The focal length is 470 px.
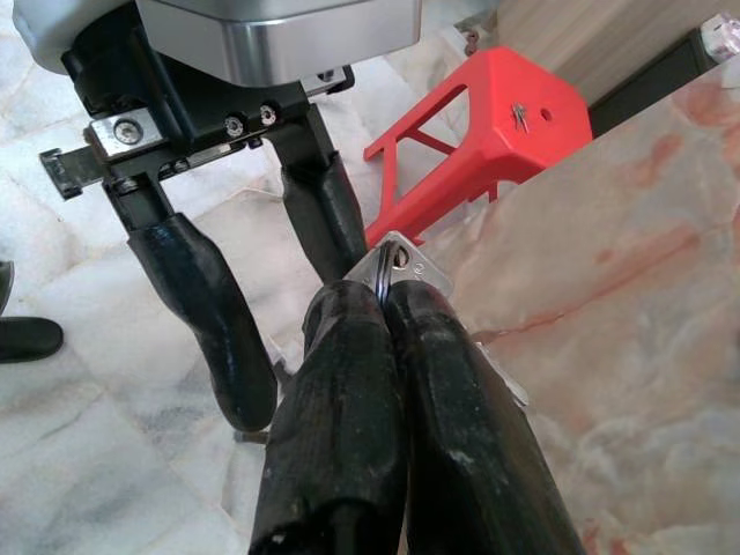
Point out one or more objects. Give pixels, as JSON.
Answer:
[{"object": "ring", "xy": [396, 261]}]

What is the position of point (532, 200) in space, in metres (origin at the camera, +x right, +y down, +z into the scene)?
(0.142, -0.061, 0.412)

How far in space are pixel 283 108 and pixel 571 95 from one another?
959 millimetres

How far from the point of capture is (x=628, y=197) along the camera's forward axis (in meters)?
0.329

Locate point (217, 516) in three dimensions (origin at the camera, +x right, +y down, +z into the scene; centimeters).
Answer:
(-24.7, 39.7, 75.6)

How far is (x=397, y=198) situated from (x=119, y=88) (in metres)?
1.091

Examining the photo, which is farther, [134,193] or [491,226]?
[491,226]

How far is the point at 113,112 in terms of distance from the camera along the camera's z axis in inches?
4.72

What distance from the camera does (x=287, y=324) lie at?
93.0 cm

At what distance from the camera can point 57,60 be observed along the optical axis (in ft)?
0.419

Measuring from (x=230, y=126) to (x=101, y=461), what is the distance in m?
0.769

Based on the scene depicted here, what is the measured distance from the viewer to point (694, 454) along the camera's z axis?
246 mm

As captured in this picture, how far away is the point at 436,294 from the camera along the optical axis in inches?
3.48

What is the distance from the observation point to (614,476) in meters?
0.278

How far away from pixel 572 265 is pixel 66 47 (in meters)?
0.330

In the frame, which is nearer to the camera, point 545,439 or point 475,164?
point 545,439

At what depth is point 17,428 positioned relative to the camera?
2.226ft

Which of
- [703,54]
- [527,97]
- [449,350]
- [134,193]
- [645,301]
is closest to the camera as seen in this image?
[449,350]
